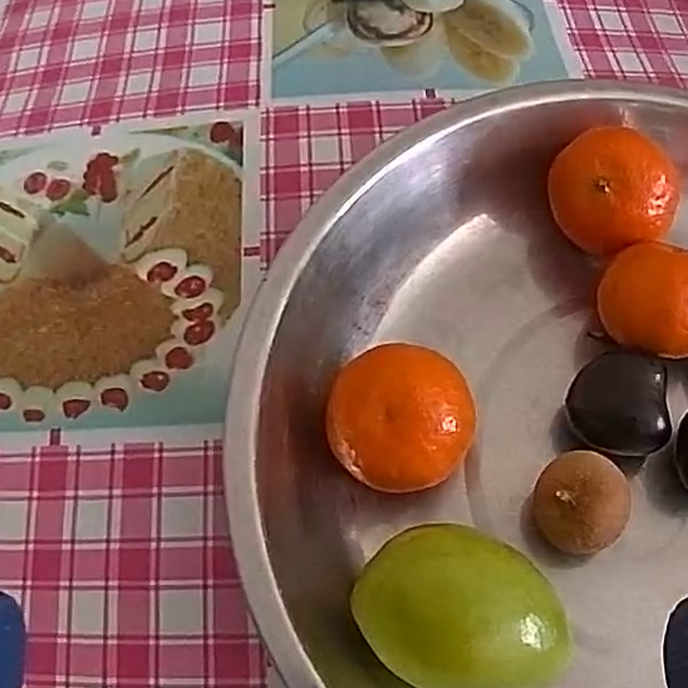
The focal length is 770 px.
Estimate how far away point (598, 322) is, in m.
0.224
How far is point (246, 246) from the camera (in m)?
0.242
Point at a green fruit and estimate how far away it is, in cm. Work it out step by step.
Pixel: (452, 608)
Edges: (402, 679), (525, 556)
Apparent size = √((525 - 402)² + (679 - 556)²) = 174 px
Actual size ≈ 3.9 cm
Distance = focal length × actual size / apparent size = 770 × 3.9 / 174 = 17.3 cm
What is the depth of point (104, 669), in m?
0.184
